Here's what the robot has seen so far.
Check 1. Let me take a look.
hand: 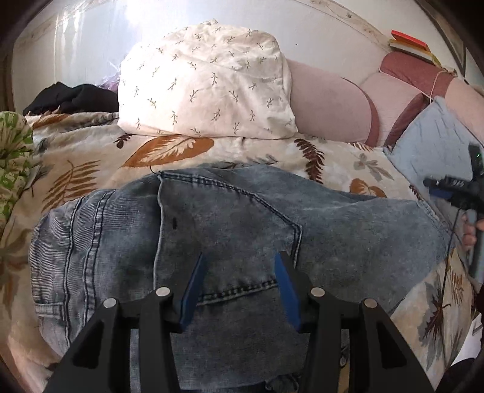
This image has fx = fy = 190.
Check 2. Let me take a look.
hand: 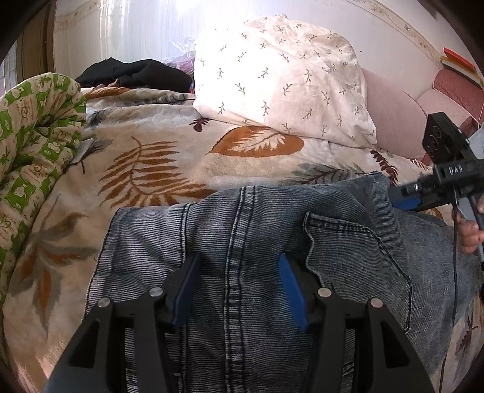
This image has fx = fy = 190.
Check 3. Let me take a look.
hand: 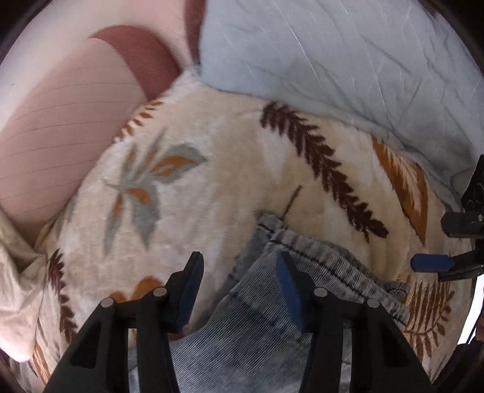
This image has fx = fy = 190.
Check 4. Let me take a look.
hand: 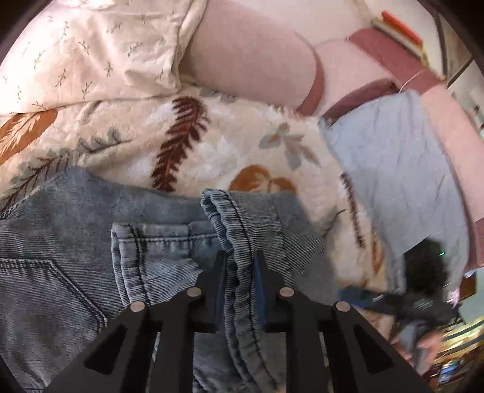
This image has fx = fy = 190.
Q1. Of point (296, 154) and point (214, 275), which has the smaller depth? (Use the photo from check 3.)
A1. point (214, 275)

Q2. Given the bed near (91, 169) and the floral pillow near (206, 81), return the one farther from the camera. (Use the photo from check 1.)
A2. the floral pillow

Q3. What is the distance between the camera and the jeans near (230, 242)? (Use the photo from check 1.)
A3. roughly 14.6 cm

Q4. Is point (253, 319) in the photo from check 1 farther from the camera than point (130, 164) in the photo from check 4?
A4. no

